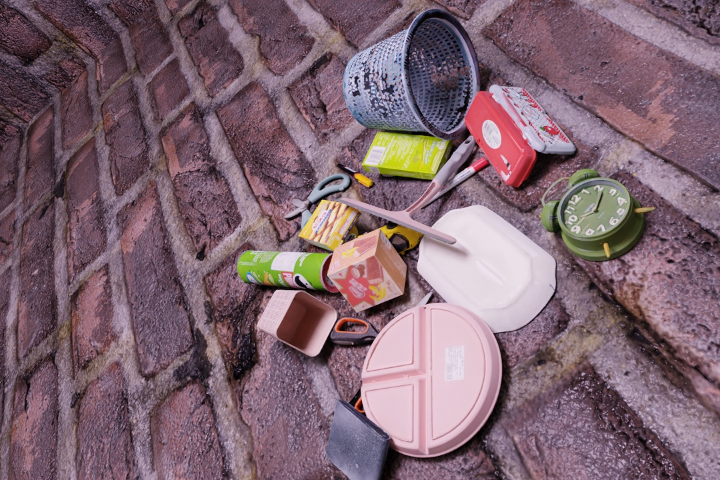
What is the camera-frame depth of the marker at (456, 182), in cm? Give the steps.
Opposite edges: (425, 204), (488, 161)
Physical size parallel to the image plane: about 13.7 cm
Size in the image = sqrt((488 - 425)^2 + (204 - 161)^2) = 76 px
Focal length: about 610 px
Depth = focal length * physical size / size in the image = 610 * 13.7 / 76 = 110.0 cm
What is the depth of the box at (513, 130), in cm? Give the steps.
Opposite edges: (475, 94), (529, 174)
Physical size parallel to the image plane: about 16.6 cm
Size in the image = sqrt((529 - 475)^2 + (174 - 94)^2) = 97 px
Depth = focal length * physical size / size in the image = 610 * 16.6 / 97 = 104.4 cm
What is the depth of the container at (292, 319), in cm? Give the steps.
Opposite edges: (268, 302), (329, 335)
Physical size parallel to the image plane: about 12.0 cm
Size in the image = sqrt((329 - 268)^2 + (335 - 302)^2) = 69 px
Depth = focal length * physical size / size in the image = 610 * 12.0 / 69 = 106.1 cm
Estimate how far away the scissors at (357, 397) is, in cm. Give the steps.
Opposite edges: (431, 291), (359, 412)
Physical size parallel to the image plane: about 22.7 cm
Size in the image = sqrt((431 - 359)^2 + (412 - 291)^2) = 141 px
Depth = focal length * physical size / size in the image = 610 * 22.7 / 141 = 98.2 cm
